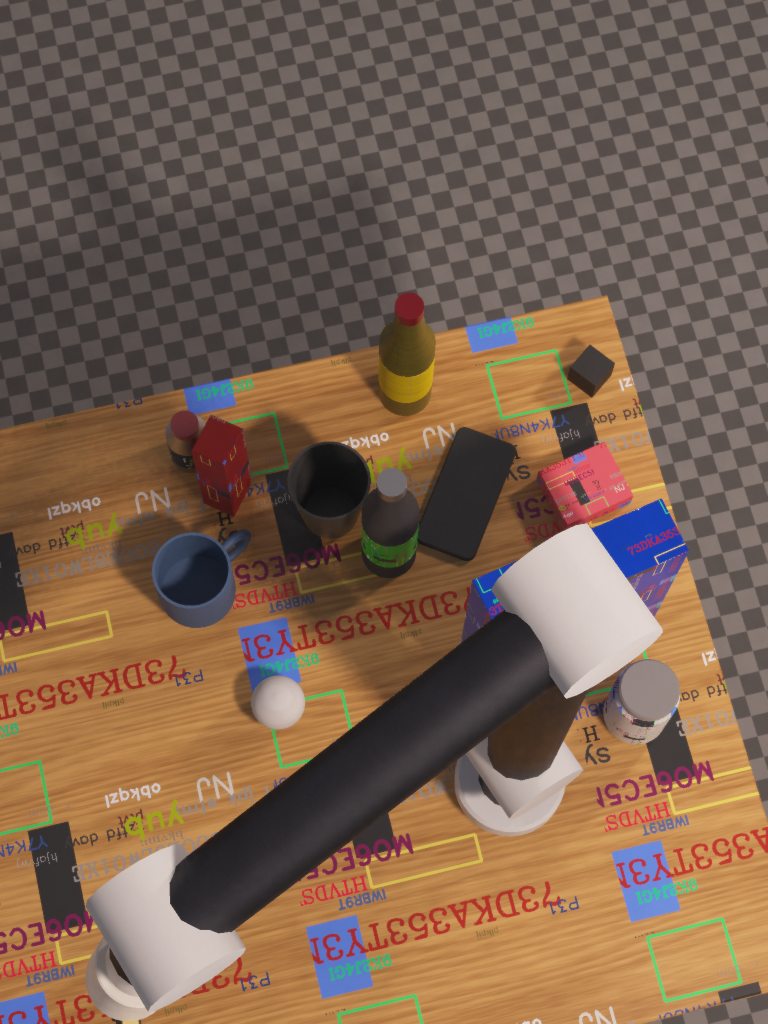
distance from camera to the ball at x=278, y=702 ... 2.0 m
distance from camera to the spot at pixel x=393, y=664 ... 2.1 m
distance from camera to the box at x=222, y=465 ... 2.0 m
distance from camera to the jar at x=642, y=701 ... 2.0 m
